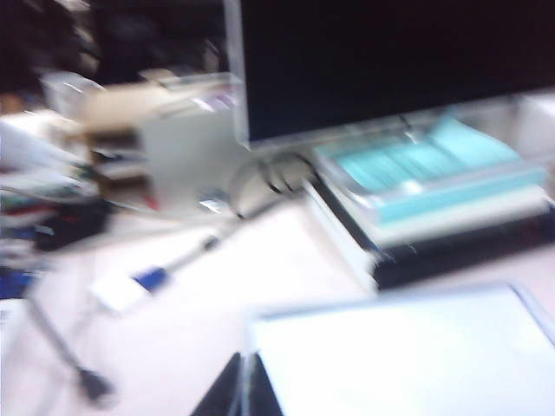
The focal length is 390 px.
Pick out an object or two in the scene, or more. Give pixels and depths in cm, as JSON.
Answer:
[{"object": "bag", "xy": [408, 354], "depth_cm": 39.6}]

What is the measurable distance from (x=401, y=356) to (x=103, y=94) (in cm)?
65.4

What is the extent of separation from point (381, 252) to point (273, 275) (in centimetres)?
13.7

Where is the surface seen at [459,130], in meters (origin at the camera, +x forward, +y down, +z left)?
(0.632, -0.126, -0.278)

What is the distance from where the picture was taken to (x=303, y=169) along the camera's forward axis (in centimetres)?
63.8

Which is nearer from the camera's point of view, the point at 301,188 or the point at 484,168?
the point at 484,168

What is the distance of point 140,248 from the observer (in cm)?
55.5

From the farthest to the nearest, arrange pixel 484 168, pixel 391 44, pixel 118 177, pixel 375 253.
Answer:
1. pixel 118 177
2. pixel 484 168
3. pixel 375 253
4. pixel 391 44

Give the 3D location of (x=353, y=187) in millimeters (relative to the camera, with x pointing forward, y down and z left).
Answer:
(489, -27, -85)

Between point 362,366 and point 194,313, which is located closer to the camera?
point 362,366

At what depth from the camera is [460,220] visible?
0.495 metres

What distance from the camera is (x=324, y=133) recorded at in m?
0.447

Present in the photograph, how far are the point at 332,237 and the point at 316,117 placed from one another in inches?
7.34

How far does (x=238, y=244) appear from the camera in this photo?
0.556 meters

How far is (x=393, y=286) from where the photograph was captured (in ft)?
1.533

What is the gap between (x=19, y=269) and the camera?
498 mm

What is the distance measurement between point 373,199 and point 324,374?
0.201 metres

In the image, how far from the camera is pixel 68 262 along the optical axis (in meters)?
0.532
